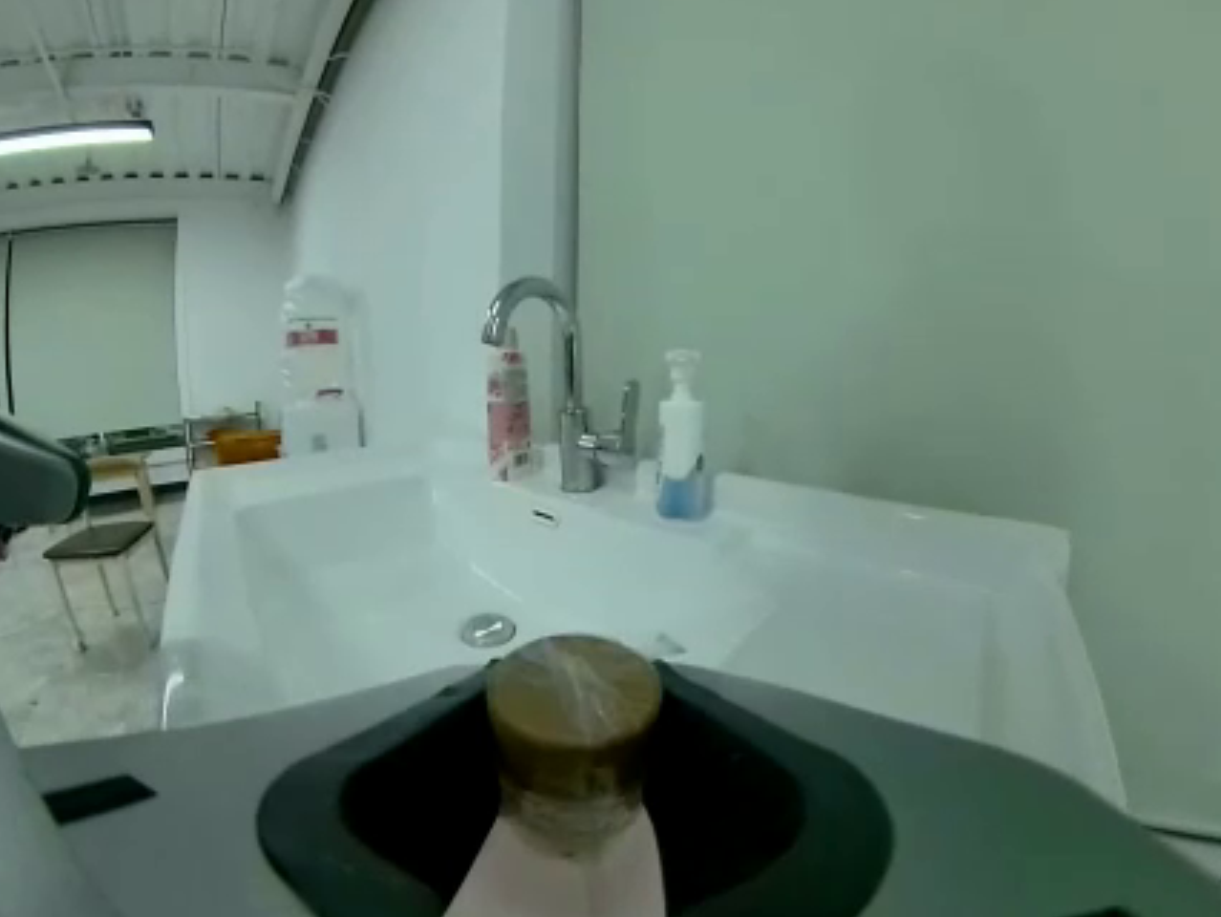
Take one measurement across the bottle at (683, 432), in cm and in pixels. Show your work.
Physical size: about 16.1 cm
Opposite edges: (683, 351), (683, 517)
Apparent size = 517 - 351 = 166 px
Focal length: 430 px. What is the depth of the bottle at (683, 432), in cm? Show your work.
Distance from the camera = focal length * physical size / apparent size = 430 * 16.1 / 166 = 41.7 cm
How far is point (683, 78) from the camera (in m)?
0.568
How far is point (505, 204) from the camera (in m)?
0.711
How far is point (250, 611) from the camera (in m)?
0.273
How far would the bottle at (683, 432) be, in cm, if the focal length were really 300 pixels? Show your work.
Distance from the camera = focal length * physical size / apparent size = 300 * 16.1 / 166 = 29.1 cm
